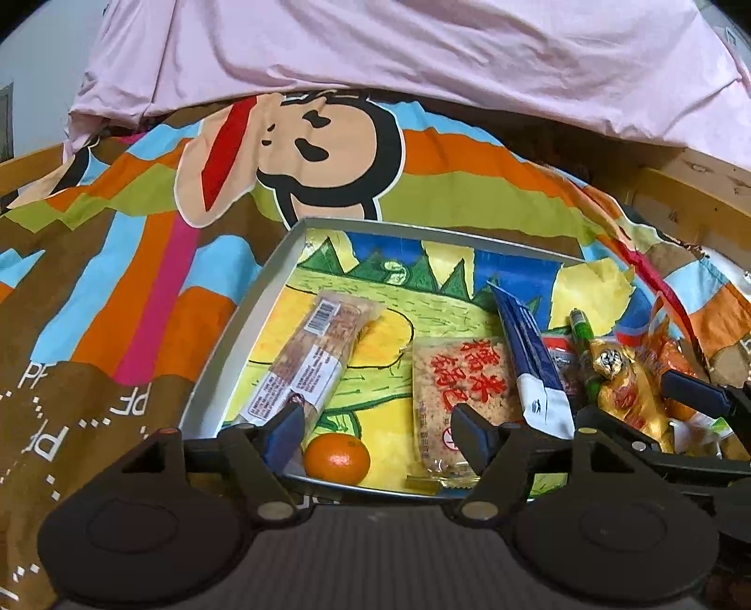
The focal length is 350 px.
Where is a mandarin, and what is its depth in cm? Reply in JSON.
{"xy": [336, 458], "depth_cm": 16.4}
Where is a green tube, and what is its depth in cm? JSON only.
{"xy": [582, 337], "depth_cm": 25.0}
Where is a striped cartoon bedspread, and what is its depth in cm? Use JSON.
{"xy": [117, 305], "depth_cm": 22.9}
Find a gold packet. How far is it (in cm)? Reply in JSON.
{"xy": [629, 398], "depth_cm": 18.1}
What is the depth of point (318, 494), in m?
0.156
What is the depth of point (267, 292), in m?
0.271
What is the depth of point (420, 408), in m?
0.196
